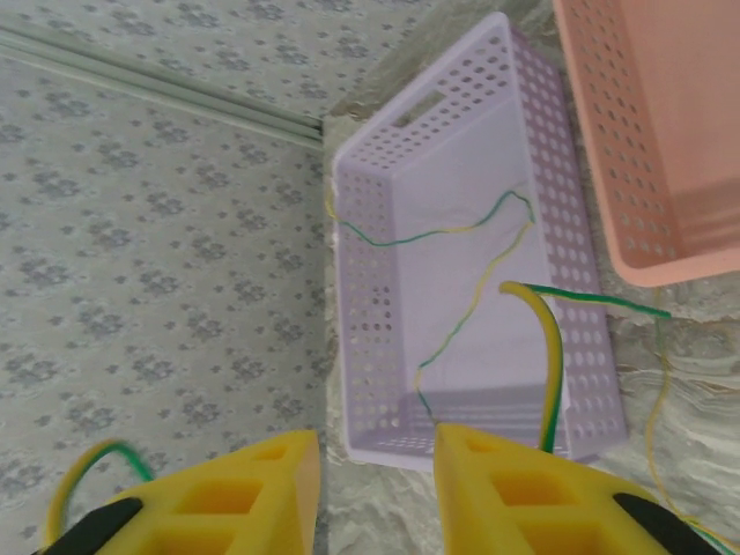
### What's the distance from my viewpoint to the spot at (305, 494)? No need to be exact.
About 3in.

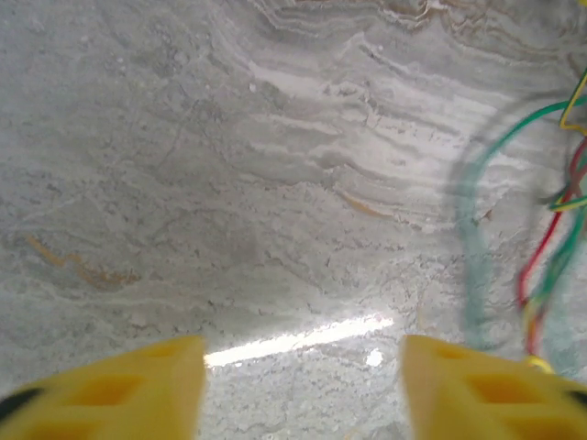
### What's the distance from my viewpoint to the spot at (373, 205)? No need to be exact.
About 6in.

